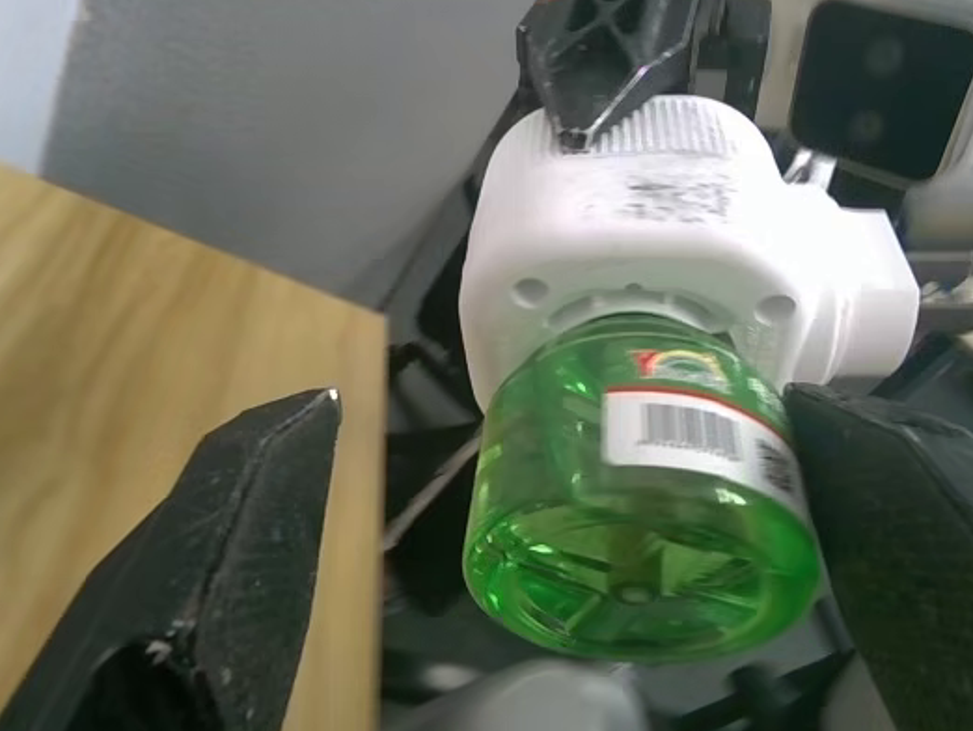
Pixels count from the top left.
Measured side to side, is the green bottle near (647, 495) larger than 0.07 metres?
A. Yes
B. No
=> B.
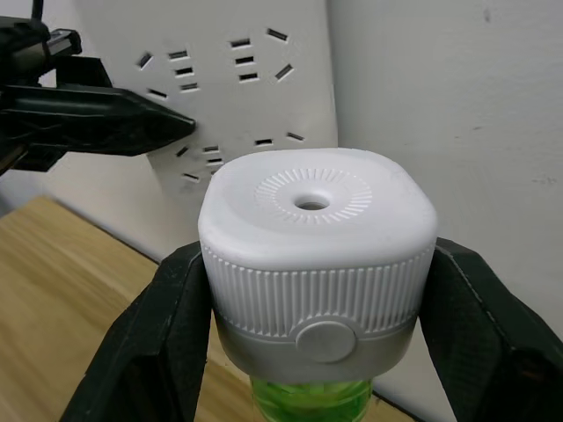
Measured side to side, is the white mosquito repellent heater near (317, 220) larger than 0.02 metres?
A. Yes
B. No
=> A.
